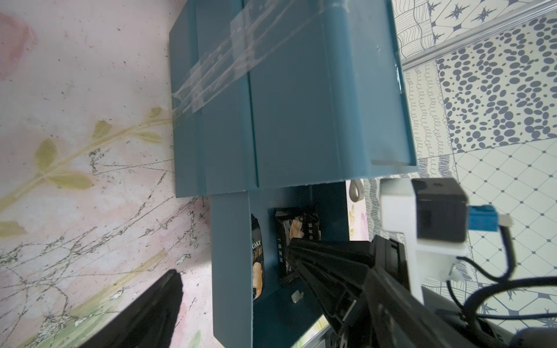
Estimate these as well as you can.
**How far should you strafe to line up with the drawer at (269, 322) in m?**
Left 0.006 metres.

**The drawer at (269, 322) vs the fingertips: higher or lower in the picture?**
Lower.

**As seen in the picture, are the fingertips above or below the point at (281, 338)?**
Above.

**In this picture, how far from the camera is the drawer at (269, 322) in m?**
0.228 metres.

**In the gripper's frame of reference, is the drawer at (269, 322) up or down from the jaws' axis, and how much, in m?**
Down 0.164 metres.

